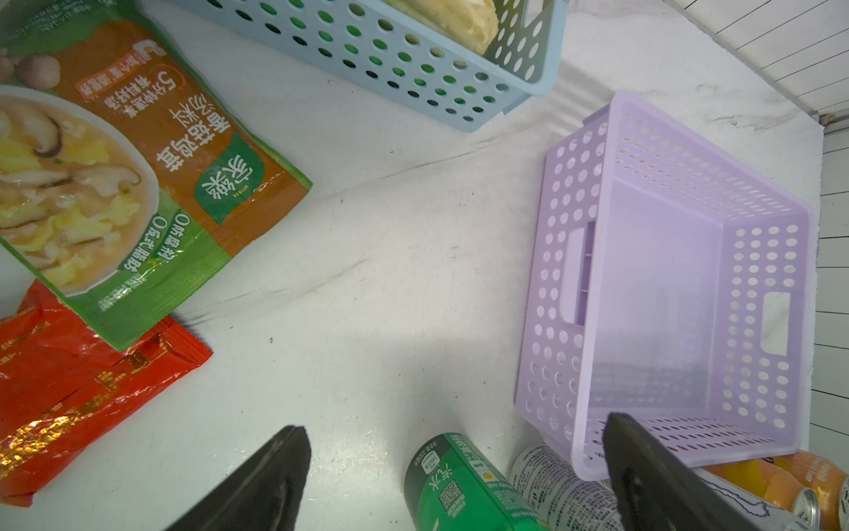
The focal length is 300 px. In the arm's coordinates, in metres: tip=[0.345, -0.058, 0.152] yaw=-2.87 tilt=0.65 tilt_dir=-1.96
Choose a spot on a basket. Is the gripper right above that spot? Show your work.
Basket: at (670, 327)
Spot straight below the gripper: (361, 346)
Gap right in the image ≈ 0.365 m
Gap up in the image ≈ -0.009 m (measured in the arm's xy plane; from this camera angle, the point appears above the landing spot)
Image right, in the arm's axes = (cos(yaw), sin(yaw)) = (cos(-2.87), sin(-2.87)) = (-0.963, -0.268)
Image up, in the arm's axes = (-sin(yaw), cos(yaw)) = (0.268, -0.963)
Move = gap right × image right + gap up × image up = 0.365 × (-0.963, -0.268) + (-0.009) × (0.268, -0.963) = (-0.354, -0.089) m
Target = tip + move = (0.345, -0.058) + (-0.354, -0.089) = (-0.009, -0.147) m
Length of the move = √((-0.354)² + (-0.089)²) = 0.365 m
Lined up (within 0.02 m)? 0.365 ≥ 0.02, so no
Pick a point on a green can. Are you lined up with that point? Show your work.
Green can: at (458, 493)
Spot straight below the gripper: (361, 346)
Gap right in the image ≈ 0.047 m
Gap up in the image ≈ -0.076 m
Image right, in the arm's axes = (cos(yaw), sin(yaw)) = (cos(-2.87), sin(-2.87)) = (-0.963, -0.268)
Image up, in the arm's axes = (-sin(yaw), cos(yaw)) = (0.268, -0.963)
Move = gap right × image right + gap up × image up = 0.047 × (-0.963, -0.268) + (-0.076) × (0.268, -0.963) = (-0.066, 0.061) m
Target = tip + move = (0.345, -0.058) + (-0.066, 0.061) = (0.279, 0.003) m
Length of the move = √((-0.066)² + 0.061²) = 0.090 m
Lined up (within 0.02 m)? 0.090 ≥ 0.02, so no
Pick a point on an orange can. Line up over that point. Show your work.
Orange can: at (756, 474)
Spot straight below the gripper: (361, 346)
Gap right in the image ≈ 0.347 m
Gap up in the image ≈ -0.126 m
Image right, in the arm's axes = (cos(yaw), sin(yaw)) = (cos(-2.87), sin(-2.87)) = (-0.963, -0.268)
Image up, in the arm's axes = (-sin(yaw), cos(yaw)) = (0.268, -0.963)
Move = gap right × image right + gap up × image up = 0.347 × (-0.963, -0.268) + (-0.126) × (0.268, -0.963) = (-0.368, 0.028) m
Target = tip + move = (0.345, -0.058) + (-0.368, 0.028) = (-0.023, -0.030) m
Length of the move = √((-0.368)² + 0.028²) = 0.369 m
Lined up before moving (within 0.02 m)? 0.369 ≥ 0.02, so no
